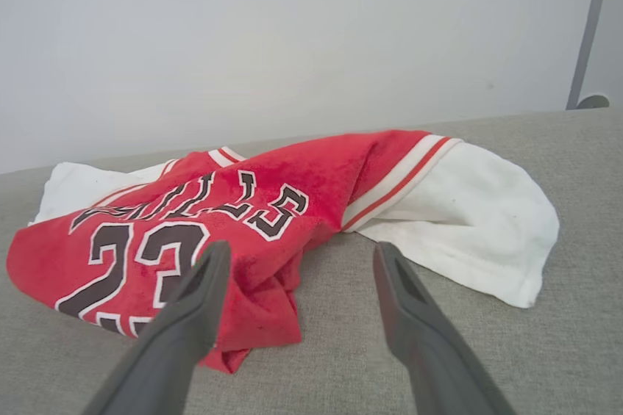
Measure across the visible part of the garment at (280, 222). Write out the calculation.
Real size ≈ 11.6 cm
Endpoints: (273, 151), (292, 343)
Size in pixels = sqrt((292 - 273)^2 + (343 - 151)^2) = 193 px
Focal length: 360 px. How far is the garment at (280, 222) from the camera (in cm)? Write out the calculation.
Distance = focal length * real size / size in pixels = 360 * 11.6 / 193 = 21.6 cm
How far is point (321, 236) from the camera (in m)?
0.23
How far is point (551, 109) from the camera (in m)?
0.49
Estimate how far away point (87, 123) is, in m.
0.65
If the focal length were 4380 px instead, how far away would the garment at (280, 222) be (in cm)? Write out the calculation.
Distance = focal length * real size / size in pixels = 4380 * 11.6 / 193 = 263.3 cm
